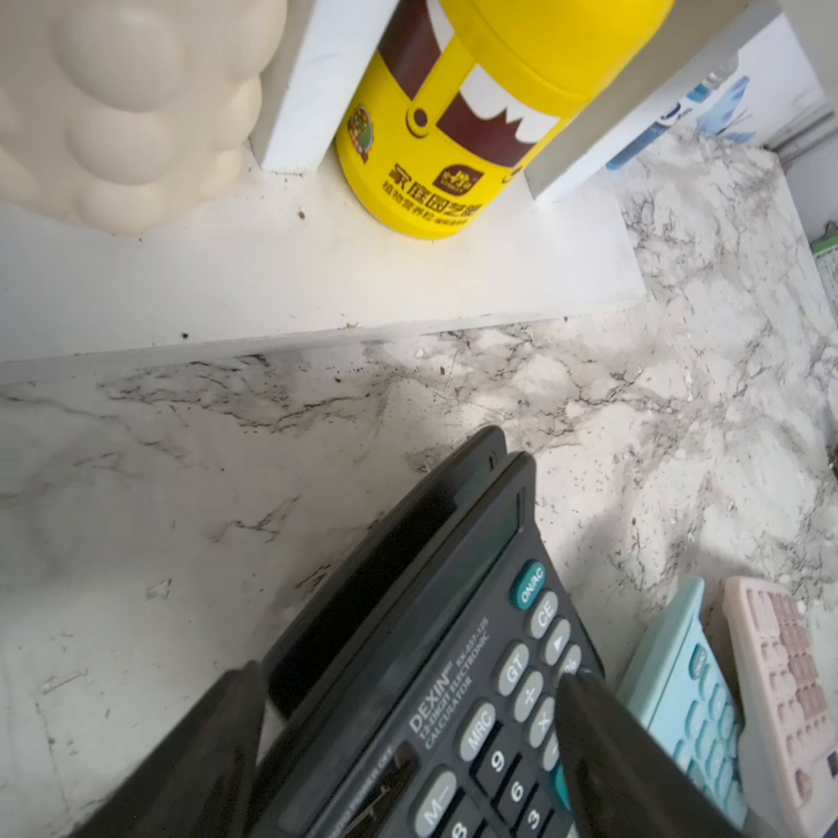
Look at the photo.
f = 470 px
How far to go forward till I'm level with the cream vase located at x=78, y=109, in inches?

2.4 inches

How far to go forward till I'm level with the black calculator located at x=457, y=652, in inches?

1.3 inches

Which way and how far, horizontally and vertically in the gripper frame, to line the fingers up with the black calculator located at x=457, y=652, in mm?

15 millimeters to the right; 29 millimeters down

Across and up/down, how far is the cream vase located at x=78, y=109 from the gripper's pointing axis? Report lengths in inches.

2.9 inches to the left; 3.9 inches up

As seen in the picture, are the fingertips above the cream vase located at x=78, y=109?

no

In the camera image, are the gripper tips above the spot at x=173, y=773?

yes

